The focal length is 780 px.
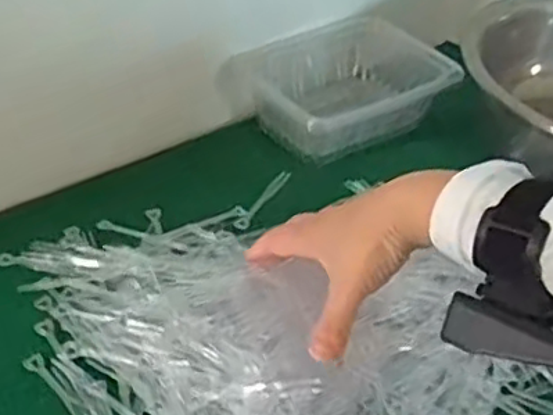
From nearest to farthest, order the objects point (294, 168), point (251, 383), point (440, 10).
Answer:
point (251, 383) < point (294, 168) < point (440, 10)

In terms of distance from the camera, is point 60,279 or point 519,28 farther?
point 519,28

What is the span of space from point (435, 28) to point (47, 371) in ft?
1.773

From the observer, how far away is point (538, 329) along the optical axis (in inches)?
16.15

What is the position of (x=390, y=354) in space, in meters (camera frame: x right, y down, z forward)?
(0.071, 0.092, 0.495)

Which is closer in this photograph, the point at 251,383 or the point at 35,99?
the point at 251,383

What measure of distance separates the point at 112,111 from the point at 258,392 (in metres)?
0.613

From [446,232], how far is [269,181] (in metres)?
0.253

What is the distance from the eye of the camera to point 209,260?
550mm

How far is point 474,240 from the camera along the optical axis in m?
0.413

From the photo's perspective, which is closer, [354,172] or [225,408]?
[225,408]

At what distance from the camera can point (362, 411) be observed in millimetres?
461

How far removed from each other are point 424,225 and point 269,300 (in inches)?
5.01

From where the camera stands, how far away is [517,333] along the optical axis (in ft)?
1.363

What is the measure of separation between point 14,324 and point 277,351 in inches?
7.00

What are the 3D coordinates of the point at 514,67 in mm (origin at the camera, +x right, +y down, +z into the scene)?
(213, -125, 723)

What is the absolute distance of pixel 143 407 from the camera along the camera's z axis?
0.462 metres

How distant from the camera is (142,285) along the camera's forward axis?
0.523 m

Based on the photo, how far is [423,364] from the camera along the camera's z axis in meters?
0.502

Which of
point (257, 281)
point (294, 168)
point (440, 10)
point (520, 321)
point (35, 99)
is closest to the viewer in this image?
point (520, 321)

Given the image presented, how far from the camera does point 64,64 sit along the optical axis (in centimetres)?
96.6

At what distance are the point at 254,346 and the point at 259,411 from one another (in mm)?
46

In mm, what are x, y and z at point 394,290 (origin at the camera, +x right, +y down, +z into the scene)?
(79, 56, 533)
